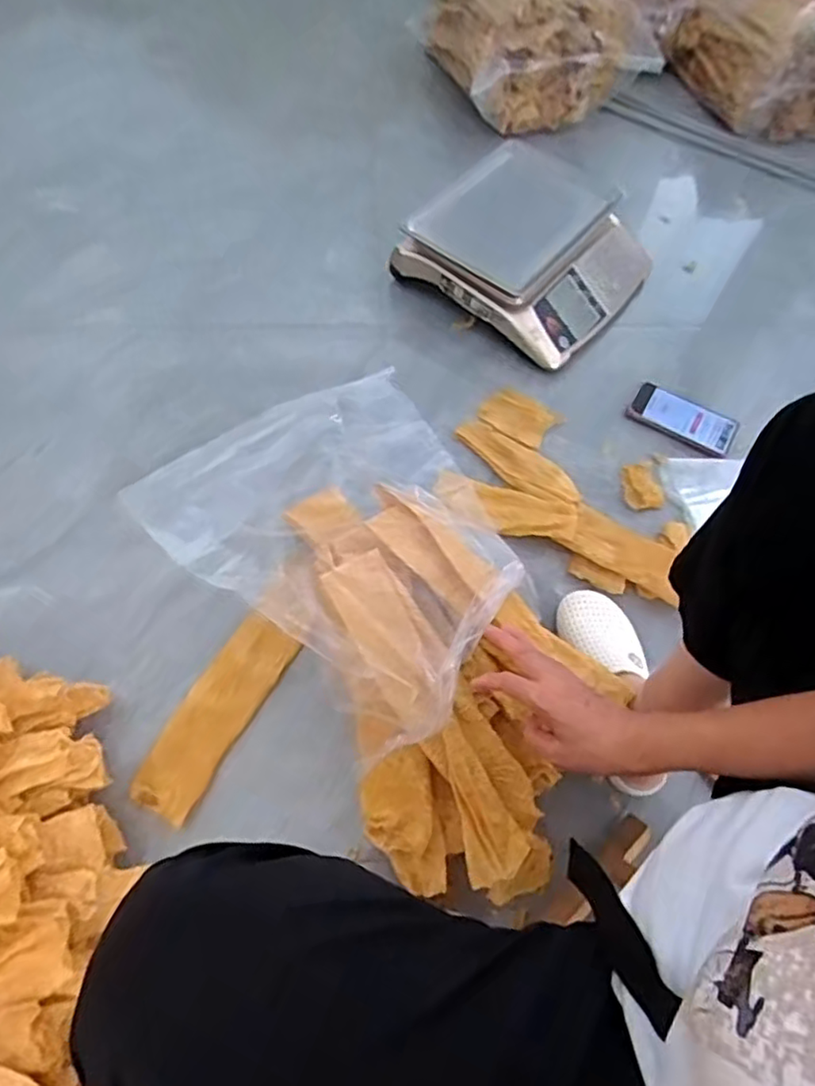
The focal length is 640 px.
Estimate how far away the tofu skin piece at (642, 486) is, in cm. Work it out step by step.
Endpoints: (642, 462), (642, 511)
Physical size ≈ 7.3 cm
Size in the image = 511 − 462 = 49 px
Distance from the camera = focal length × physical size / size in the image = 640 × 7.3 / 49 = 95.3 cm
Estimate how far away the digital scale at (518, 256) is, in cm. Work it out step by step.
Endpoints: (438, 194), (624, 310)
Physical size ≈ 38.0 cm
Size in the image = √((624 − 438)² + (310 − 194)²) = 219 px
Distance from the camera = focal length × physical size / size in the image = 640 × 38.0 / 219 = 111.1 cm
